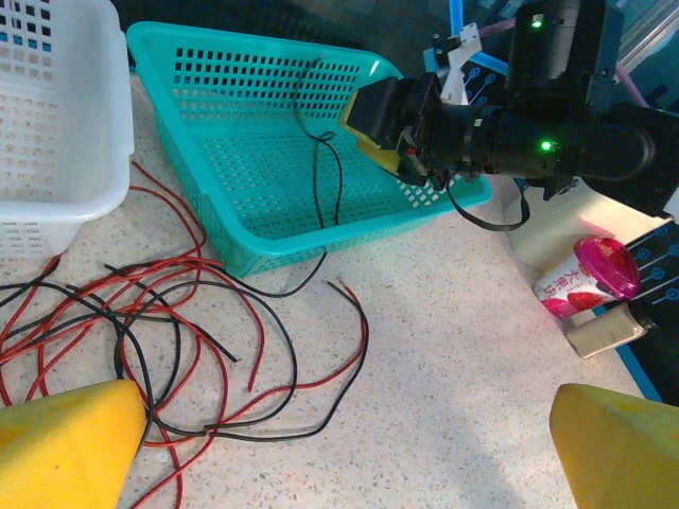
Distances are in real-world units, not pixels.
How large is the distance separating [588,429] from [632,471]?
0.012 meters

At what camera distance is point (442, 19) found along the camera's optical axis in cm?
56.4

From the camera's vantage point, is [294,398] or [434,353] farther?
[434,353]

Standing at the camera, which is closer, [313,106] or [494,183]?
[313,106]

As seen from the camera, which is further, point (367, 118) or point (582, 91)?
point (367, 118)

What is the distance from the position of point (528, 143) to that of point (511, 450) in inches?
12.40

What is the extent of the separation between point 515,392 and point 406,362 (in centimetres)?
15.0

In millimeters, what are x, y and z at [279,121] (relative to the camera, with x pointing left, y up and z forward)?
(78, 172, 536)

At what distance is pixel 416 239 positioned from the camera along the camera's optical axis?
55.1 centimetres

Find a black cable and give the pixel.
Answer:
(315, 180)

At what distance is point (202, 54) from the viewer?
41.6cm

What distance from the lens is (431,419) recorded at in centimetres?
40.2

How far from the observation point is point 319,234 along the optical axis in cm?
32.2

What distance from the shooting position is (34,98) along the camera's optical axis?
389mm

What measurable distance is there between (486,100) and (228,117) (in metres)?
0.460

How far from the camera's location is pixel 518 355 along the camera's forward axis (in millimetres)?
514

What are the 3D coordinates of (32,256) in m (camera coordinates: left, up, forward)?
(0.227, -0.002, 0.302)

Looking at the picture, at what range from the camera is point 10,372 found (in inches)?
10.61
